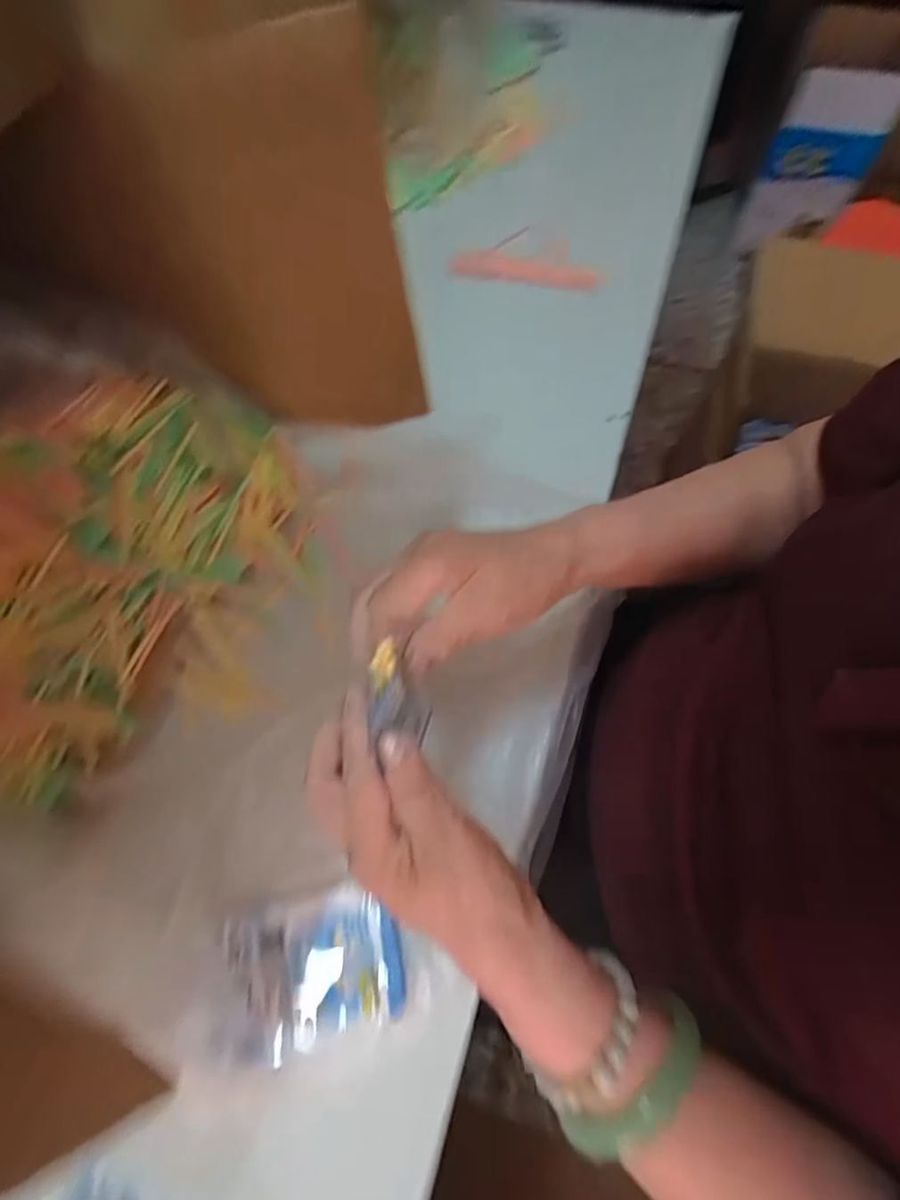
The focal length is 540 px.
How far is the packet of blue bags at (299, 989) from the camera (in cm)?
30.4
